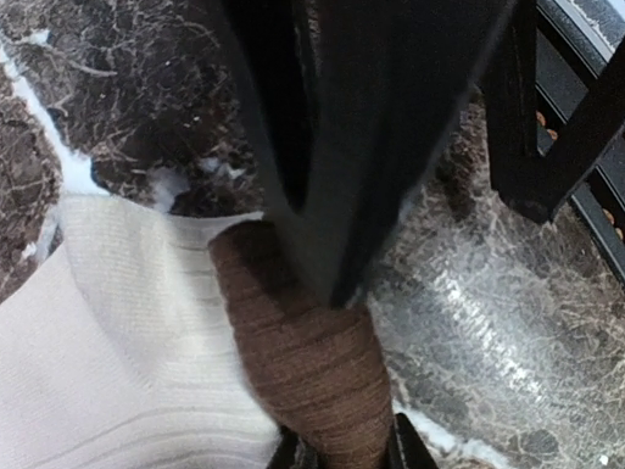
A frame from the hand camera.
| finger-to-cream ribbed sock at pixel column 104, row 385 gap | 6 centimetres |
